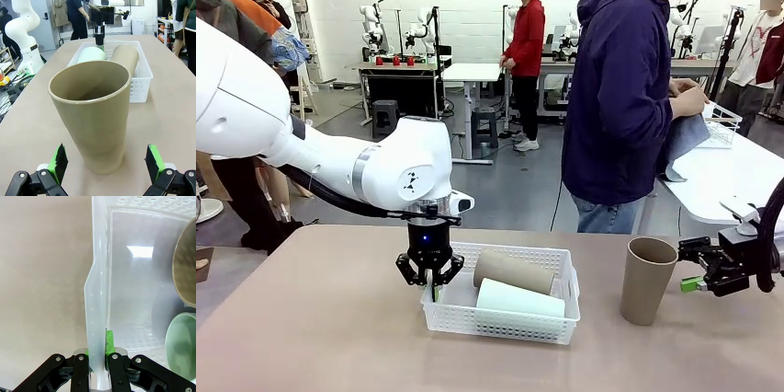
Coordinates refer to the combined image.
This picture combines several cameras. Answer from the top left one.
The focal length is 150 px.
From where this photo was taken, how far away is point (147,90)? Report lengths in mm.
roughly 319 mm
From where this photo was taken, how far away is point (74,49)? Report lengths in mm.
roughly 765 mm
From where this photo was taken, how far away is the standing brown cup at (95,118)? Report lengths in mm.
roughly 127 mm
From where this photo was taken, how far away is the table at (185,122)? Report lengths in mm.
roughly 277 mm
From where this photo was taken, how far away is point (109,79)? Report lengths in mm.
roughly 183 mm
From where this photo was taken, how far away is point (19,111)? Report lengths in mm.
roughly 384 mm
